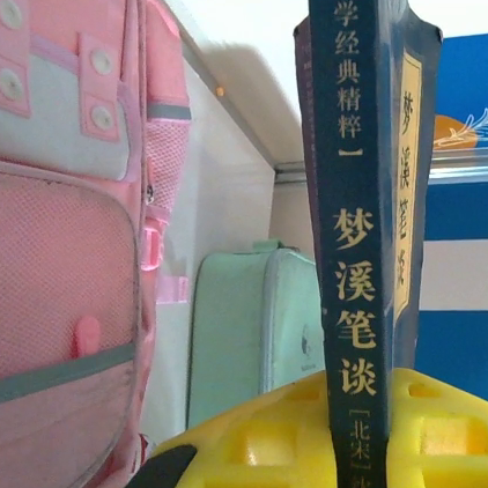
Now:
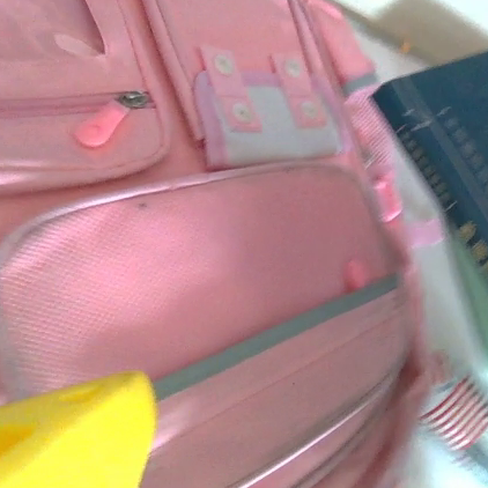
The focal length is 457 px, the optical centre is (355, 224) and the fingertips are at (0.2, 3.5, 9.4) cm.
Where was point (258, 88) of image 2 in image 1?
[46, 64]
